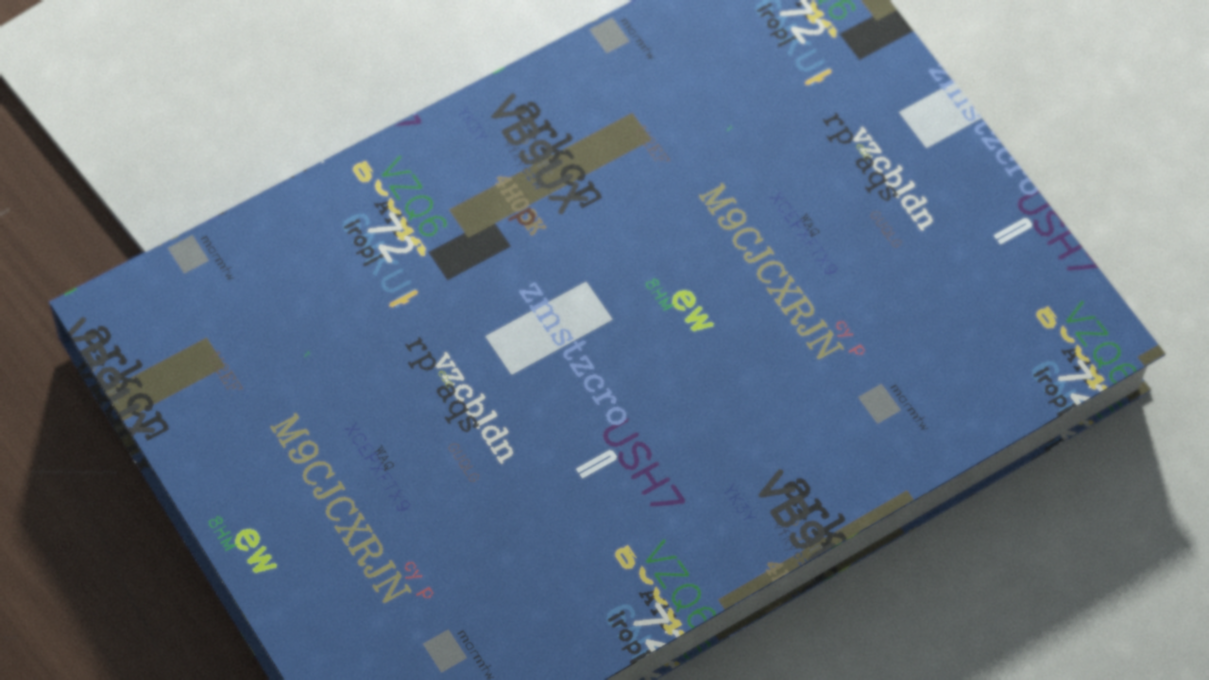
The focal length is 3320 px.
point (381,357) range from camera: 63.5 cm
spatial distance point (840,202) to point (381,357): 9.6 cm
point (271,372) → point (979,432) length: 13.5 cm
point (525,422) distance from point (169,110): 10.8 cm
